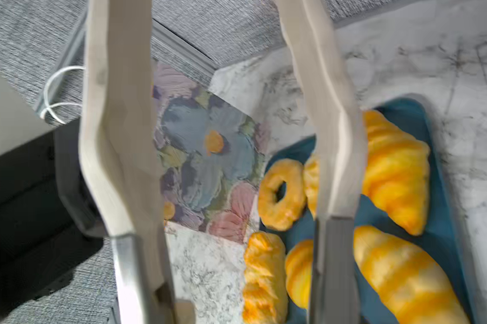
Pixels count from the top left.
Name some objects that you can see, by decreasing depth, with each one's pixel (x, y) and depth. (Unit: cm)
- floral cloth: [211, 159], 47.4 cm
- yellow donut: [280, 215], 40.9 cm
- yellow twisted bread: [311, 177], 36.7 cm
- yellow twisted bread: [298, 262], 32.7 cm
- yellow croissant: [395, 180], 28.4 cm

